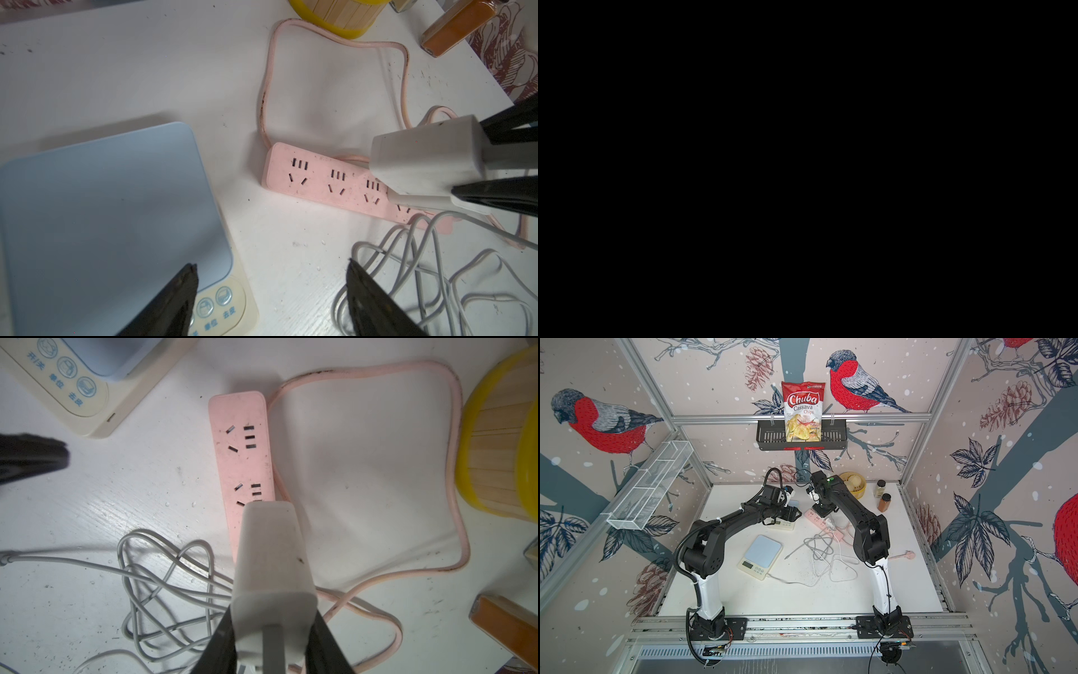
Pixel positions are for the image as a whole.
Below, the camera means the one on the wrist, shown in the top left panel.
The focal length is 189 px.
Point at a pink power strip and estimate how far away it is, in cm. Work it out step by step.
Position in the image: (317, 186)
Edge pixels: (343, 208), (356, 165)
Size in pixels = √((356 − 343)² + (208 − 165)²) = 45 px
Actual size ≈ 4.3 cm
Distance from the camera = focal length × actual size ÷ size in pixels = 189 × 4.3 ÷ 45 = 18.1 cm
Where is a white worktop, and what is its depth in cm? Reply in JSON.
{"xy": [116, 73], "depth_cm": 19.0}
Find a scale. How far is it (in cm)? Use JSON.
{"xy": [101, 203], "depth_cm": 13.2}
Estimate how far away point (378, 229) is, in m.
0.22
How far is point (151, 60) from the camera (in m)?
0.20
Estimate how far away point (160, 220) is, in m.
0.14
